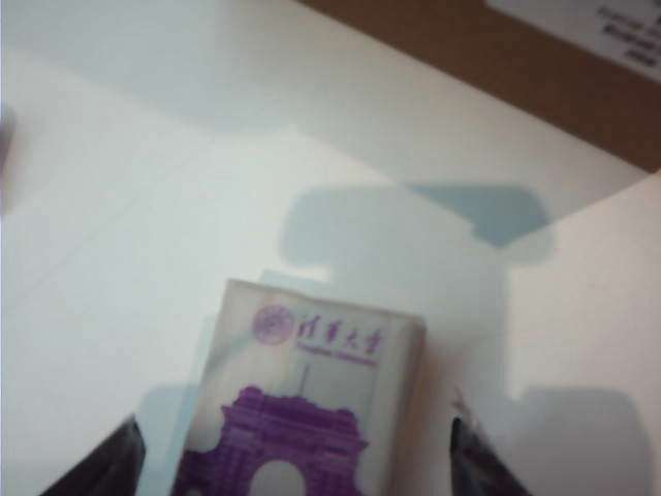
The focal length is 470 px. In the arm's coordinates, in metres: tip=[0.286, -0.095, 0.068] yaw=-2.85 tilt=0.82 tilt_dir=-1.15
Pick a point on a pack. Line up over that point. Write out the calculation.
Pack: pixel (310, 404)
Going straight down, the gripper lands at: (304, 433)
Error right in the image ≈ 0.001 m
Error up in the image ≈ 0.006 m
Image right, in the arm's axes = (cos(yaw), sin(yaw)) = (cos(-2.85), sin(-2.85)) = (-0.958, -0.287)
Image up, in the arm's axes = (-sin(yaw), cos(yaw)) = (0.287, -0.958)
Move = error right · image right + error up · image up = 0.001 · (-0.958, -0.287) + 0.006 · (0.287, -0.958) = (0.001, -0.006) m
Goal = tip + move = (0.286, -0.095) + (0.001, -0.006) = (0.287, -0.101) m
Length of the move = √(0.001² + (-0.006)²) = 0.006 m
Lined up to begin with (within 0.02 m)? 0.006 < 0.02, so yes
